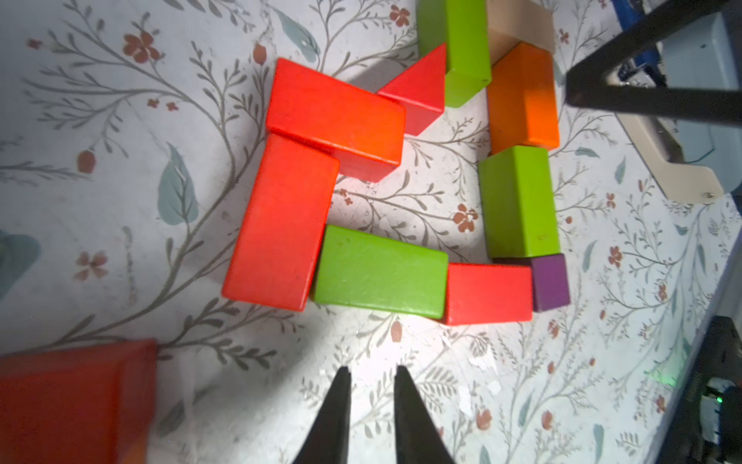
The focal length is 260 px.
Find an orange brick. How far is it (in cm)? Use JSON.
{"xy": [522, 94], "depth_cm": 16.2}
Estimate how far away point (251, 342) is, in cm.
11.6
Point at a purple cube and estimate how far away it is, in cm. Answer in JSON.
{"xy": [550, 281], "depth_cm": 15.1}
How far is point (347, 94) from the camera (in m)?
0.112
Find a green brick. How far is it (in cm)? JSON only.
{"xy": [382, 273], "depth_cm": 11.1}
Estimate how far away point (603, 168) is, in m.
0.231
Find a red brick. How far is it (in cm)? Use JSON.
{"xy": [488, 293], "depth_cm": 13.4}
